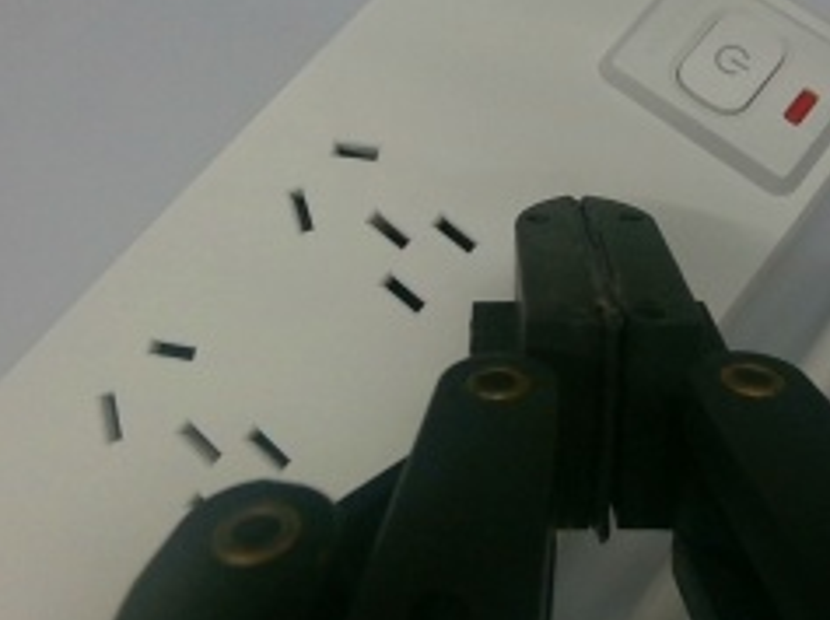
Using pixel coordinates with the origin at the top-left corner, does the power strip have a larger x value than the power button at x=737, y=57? no
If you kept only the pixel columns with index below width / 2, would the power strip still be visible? no
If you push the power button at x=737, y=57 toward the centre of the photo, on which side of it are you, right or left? right
